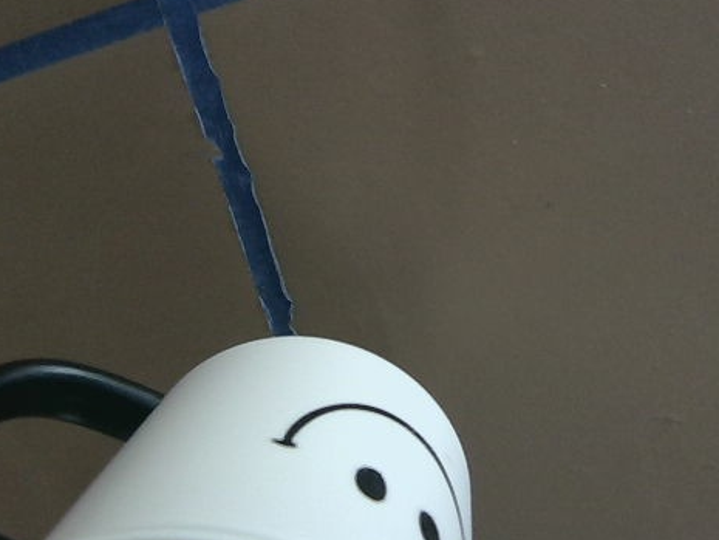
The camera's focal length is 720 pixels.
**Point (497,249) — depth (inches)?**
About 8.6 inches

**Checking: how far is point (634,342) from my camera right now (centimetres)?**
About 21.8 centimetres

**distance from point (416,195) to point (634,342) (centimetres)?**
About 8.2 centimetres

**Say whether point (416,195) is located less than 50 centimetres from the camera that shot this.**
Yes

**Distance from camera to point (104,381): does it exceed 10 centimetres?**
Yes

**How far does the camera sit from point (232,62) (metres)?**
About 0.220 metres

